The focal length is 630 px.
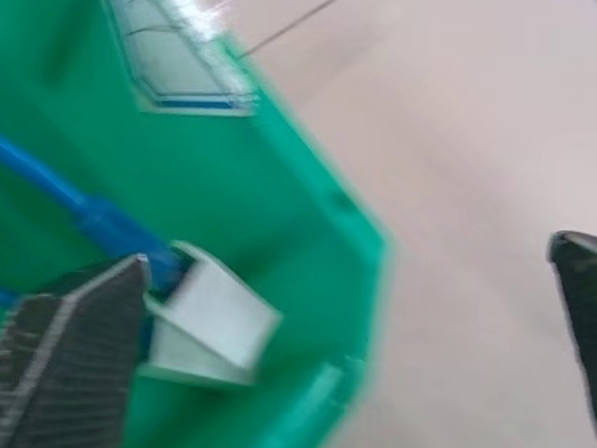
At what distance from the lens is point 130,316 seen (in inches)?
3.59

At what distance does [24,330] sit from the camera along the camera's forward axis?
0.222 feet

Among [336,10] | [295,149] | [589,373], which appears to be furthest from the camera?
[336,10]

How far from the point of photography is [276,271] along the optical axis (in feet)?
0.659

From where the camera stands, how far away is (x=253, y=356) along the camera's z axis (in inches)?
7.44

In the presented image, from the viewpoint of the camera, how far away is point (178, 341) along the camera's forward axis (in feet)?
0.583

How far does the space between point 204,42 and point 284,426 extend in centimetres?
10.6

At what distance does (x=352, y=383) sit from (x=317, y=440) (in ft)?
0.070

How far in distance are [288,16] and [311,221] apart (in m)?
0.174

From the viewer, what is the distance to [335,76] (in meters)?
0.323

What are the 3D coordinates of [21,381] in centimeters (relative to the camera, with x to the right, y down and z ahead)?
(-2.7, 1.6, 6.1)

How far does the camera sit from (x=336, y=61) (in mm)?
328

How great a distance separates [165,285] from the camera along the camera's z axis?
17.7 centimetres

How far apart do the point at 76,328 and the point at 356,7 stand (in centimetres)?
32.2

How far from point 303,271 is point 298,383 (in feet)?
0.114

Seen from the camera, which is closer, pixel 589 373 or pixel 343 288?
pixel 589 373

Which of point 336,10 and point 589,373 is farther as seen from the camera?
point 336,10

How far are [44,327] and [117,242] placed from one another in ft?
0.332

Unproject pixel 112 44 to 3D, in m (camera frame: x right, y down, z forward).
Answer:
(-0.056, -0.055, 0.192)

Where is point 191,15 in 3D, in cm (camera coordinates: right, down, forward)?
(-3.0, -5.8, 17.5)

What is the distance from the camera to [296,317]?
0.658 feet

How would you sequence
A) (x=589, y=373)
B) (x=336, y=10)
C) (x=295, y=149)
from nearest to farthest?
(x=589, y=373)
(x=295, y=149)
(x=336, y=10)
